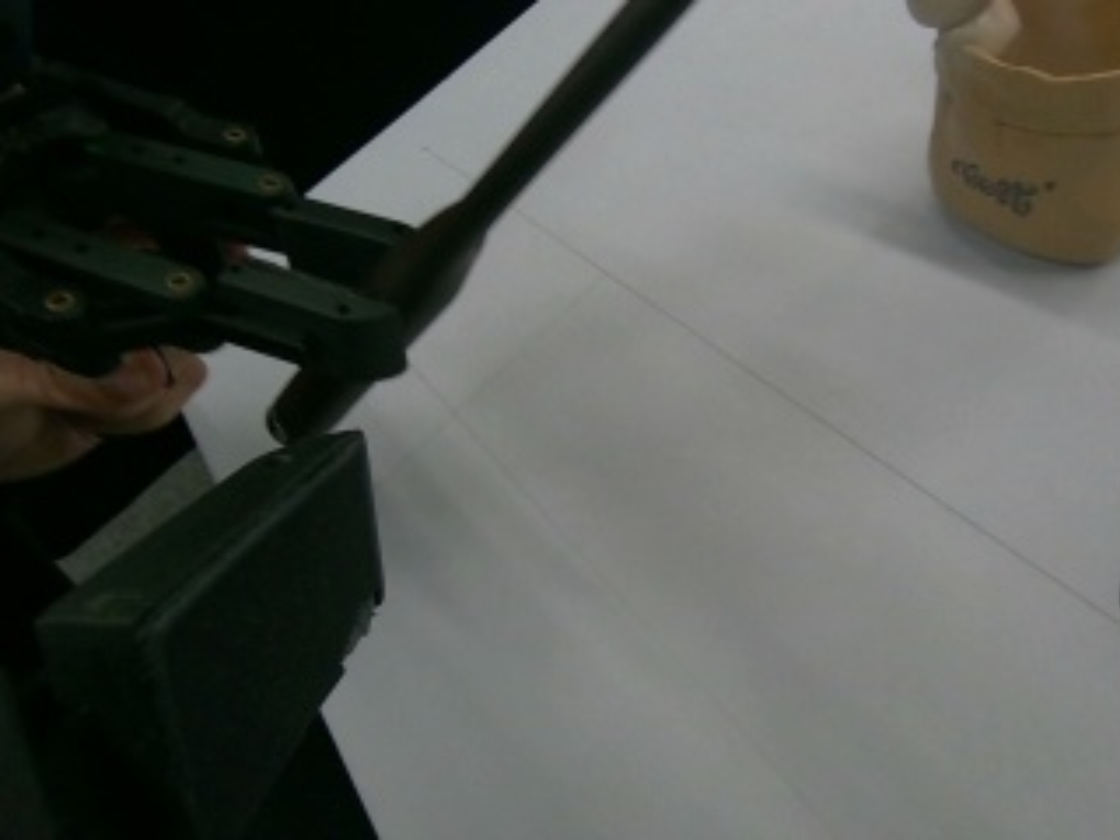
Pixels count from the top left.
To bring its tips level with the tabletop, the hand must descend 133 mm.
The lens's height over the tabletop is 228 mm.
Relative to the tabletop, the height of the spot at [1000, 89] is 70 mm.
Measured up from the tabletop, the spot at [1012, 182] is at 38 mm.
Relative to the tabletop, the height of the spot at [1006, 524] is 0 mm.
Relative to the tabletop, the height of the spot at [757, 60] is 0 mm.
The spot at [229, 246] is 133 mm above the tabletop.
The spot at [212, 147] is 151 mm above the tabletop.
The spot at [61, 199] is 161 mm above the tabletop.
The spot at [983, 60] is 77 mm above the tabletop.
